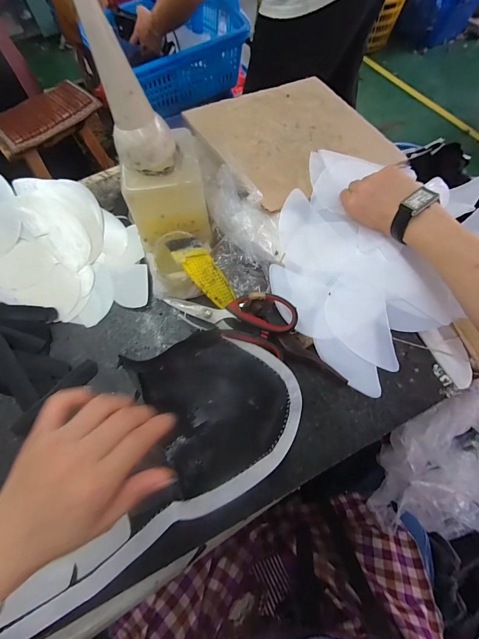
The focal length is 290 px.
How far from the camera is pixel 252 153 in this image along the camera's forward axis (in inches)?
18.47

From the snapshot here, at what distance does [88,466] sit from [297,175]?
0.452m

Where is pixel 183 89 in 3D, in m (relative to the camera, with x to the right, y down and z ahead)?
(-0.212, -0.872, 1.111)

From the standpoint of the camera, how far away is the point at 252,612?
390 mm

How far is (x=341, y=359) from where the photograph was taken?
37.6cm

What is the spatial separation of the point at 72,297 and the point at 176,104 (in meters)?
1.066

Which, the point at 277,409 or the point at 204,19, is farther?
the point at 204,19

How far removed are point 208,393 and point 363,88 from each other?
262.7 cm

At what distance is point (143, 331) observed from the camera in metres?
0.410

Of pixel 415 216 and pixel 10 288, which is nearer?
pixel 415 216

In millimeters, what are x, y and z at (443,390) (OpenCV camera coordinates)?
(257, 90, 369)

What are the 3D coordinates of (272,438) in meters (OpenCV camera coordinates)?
(0.038, 0.138, 0.340)

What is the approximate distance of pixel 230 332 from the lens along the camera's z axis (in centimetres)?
36.8

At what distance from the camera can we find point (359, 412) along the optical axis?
0.360 metres

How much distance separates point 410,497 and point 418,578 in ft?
0.417

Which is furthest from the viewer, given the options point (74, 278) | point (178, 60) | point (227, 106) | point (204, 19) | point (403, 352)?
point (204, 19)

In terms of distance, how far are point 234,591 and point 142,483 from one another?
353mm

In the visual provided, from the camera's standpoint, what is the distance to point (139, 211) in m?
0.385

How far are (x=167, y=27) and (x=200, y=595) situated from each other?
4.388ft

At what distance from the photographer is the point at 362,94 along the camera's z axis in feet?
6.911

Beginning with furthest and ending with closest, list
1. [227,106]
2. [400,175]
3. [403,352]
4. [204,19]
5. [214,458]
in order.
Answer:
[204,19] → [227,106] → [403,352] → [400,175] → [214,458]

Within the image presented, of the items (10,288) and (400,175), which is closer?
(400,175)

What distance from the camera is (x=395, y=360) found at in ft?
1.201
